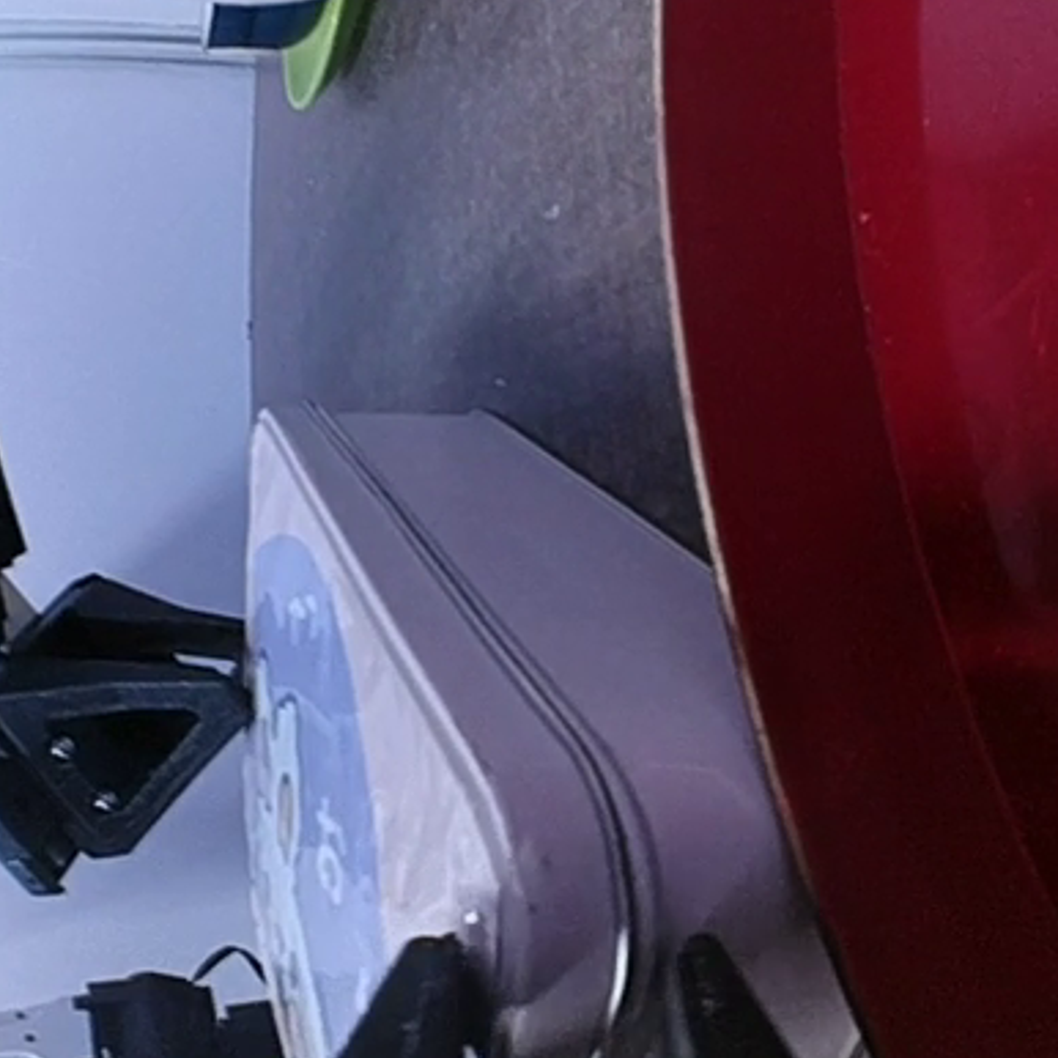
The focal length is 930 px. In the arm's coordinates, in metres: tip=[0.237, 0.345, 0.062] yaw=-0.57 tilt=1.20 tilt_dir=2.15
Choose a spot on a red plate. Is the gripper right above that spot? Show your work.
Red plate: pixel (1037, 113)
Where the gripper would land: (563, 977)
Gap right in the image ~ 0.023 m
Gap up in the image ~ 0.093 m
Image right, in the arm's axes = (cos(yaw), sin(yaw)) = (cos(-0.57), sin(-0.57)) = (0.842, -0.540)
Image up, in the arm's axes = (-sin(yaw), cos(yaw)) = (0.540, 0.842)
Move = gap right * image right + gap up * image up = 0.023 * (0.842, -0.540) + 0.093 * (0.540, 0.842) = (0.070, 0.066) m
Goal = tip + move = (0.237, 0.345) + (0.070, 0.066) = (0.307, 0.411) m
Length of the move = sqrt(0.070**2 + 0.066**2) = 0.096 m
Lined up (within 0.02 m)? 0.096 >= 0.02, so no
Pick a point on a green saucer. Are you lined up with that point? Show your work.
Green saucer: pixel (324, 53)
Where the gripper would land: (563, 977)
Gap right in the image ~ -0.290 m
Gap up in the image ~ 0.231 m
Image right, in the arm's axes = (cos(yaw), sin(yaw)) = (cos(-0.57), sin(-0.57)) = (0.842, -0.540)
Image up, in the arm's axes = (-sin(yaw), cos(yaw)) = (0.540, 0.842)
Move = gap right * image right + gap up * image up = -0.290 * (0.842, -0.540) + 0.231 * (0.540, 0.842) = (-0.119, 0.351) m
Goal = tip + move = (0.237, 0.345) + (-0.119, 0.351) = (0.118, 0.696) m
Length of the move = sqrt((-0.119)**2 + 0.351**2) = 0.371 m
Lined up (within 0.02 m)? 0.371 >= 0.02, so no
